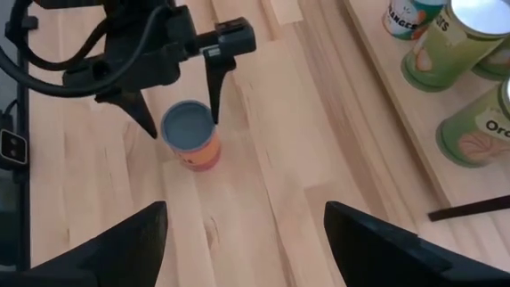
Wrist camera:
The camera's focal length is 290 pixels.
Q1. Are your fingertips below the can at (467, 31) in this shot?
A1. yes

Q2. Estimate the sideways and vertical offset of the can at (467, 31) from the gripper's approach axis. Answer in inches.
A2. right 8.8, up 3.0

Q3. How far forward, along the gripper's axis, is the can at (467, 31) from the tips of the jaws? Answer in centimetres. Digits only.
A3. 20.9

